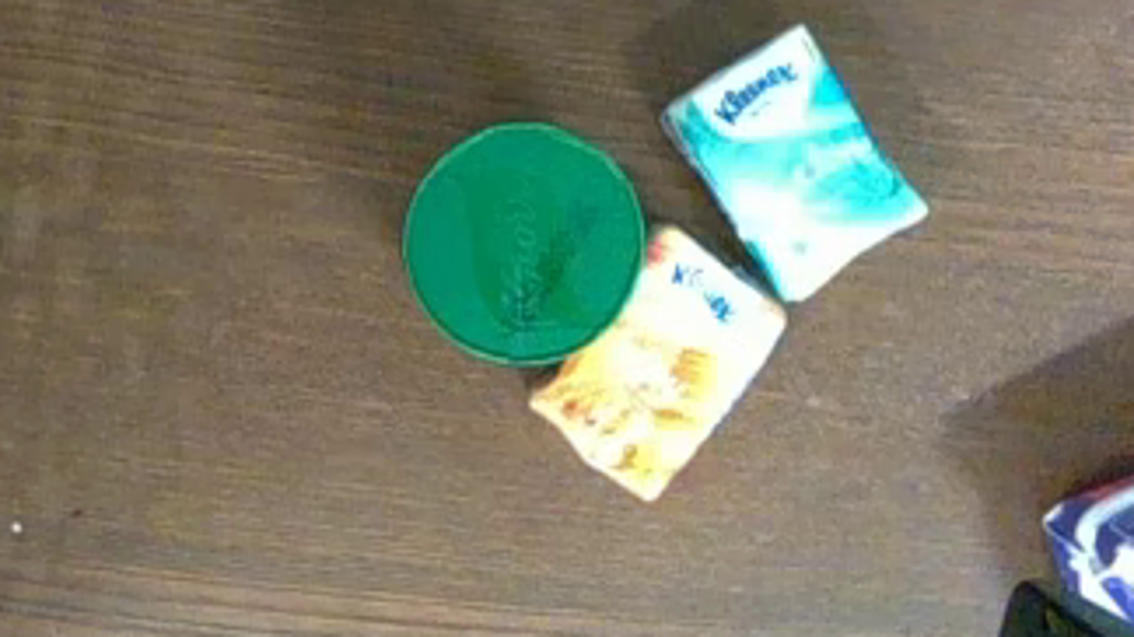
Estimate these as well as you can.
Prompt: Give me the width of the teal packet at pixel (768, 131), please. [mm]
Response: 50 millimeters

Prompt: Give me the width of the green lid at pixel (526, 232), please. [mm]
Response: 65 millimeters

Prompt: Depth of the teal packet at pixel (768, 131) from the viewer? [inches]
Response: 14.2 inches

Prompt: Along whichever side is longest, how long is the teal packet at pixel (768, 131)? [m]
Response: 0.071 meters

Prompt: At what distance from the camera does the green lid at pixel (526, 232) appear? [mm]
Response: 309 millimeters

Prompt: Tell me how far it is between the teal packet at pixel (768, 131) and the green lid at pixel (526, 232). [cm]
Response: 10.1 centimeters

